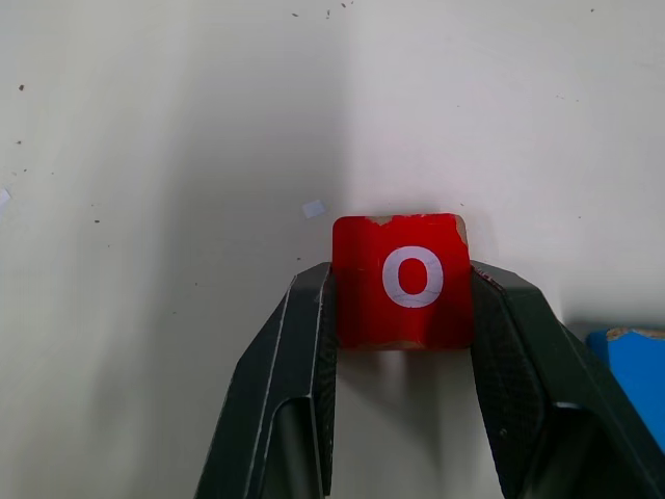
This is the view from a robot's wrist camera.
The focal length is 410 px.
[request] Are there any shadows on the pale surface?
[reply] Yes, soft, darker shadows fall across the pale surface.
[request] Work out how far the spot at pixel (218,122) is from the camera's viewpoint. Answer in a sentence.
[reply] From the viewpoint of this photo, the spot at pixel (218,122) is 13.1 cm away.
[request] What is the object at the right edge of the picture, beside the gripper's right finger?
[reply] A blue block with a worn edge.
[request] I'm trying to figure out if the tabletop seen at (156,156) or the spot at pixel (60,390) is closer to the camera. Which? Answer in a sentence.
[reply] Of the tabletop seen at (156,156) and the spot at pixel (60,390), the lower depth value goes to the spot at pixel (60,390).
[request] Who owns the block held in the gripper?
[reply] Can't tell from the photo.
